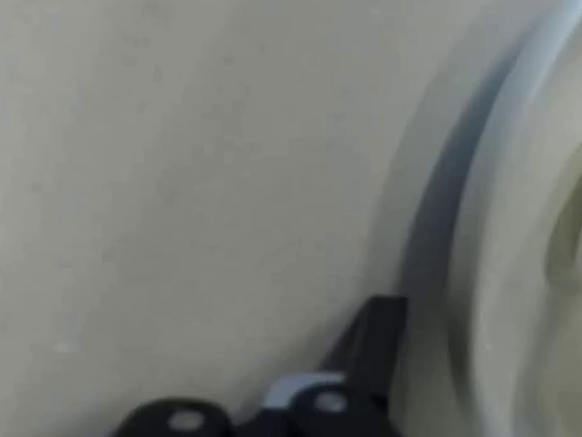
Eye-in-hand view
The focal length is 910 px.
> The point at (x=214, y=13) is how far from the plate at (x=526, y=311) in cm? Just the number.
11
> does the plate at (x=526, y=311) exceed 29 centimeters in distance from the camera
no
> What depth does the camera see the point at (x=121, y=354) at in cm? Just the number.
13
